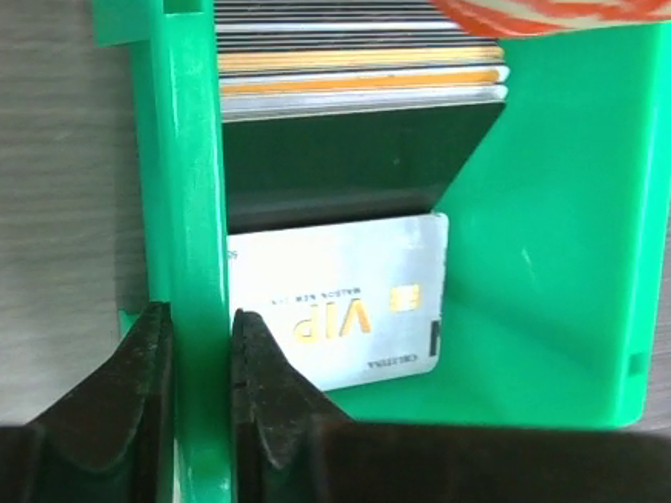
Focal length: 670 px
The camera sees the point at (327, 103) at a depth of nineteen centimetres.
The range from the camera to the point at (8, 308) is seventeen centimetres.
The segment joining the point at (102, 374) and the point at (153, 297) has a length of nine centimetres.
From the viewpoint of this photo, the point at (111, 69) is seventeen centimetres away.
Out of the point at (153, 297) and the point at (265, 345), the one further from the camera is the point at (153, 297).
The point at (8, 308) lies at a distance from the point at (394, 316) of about twelve centimetres.
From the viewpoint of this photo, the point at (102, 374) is ten centimetres away.
